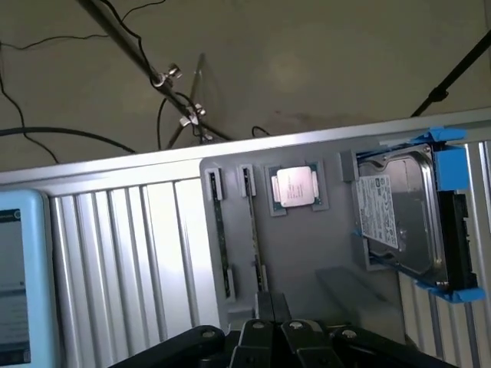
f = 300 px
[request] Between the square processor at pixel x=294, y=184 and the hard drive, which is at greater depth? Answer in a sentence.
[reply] The square processor is deeper.
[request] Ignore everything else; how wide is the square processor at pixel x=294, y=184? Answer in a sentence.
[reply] I'd say 0.051 m.
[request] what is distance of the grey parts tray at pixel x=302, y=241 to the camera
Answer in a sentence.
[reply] The camera is 0.344 m from the grey parts tray at pixel x=302, y=241.
